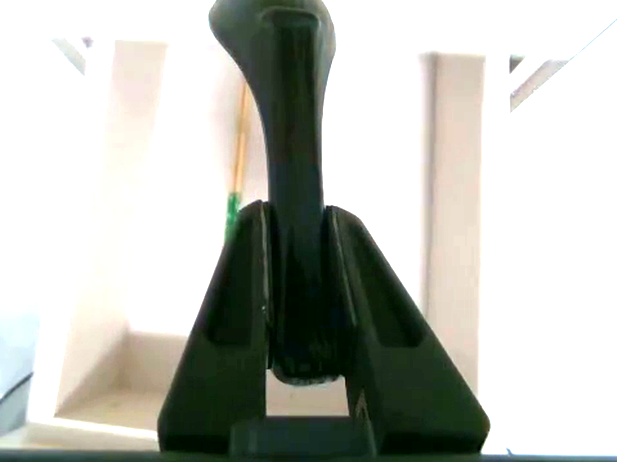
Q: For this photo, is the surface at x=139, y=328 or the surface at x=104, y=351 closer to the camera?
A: The surface at x=104, y=351.
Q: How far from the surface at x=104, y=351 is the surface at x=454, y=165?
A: 15.2 inches.
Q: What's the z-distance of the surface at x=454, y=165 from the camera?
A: 16.6 inches.
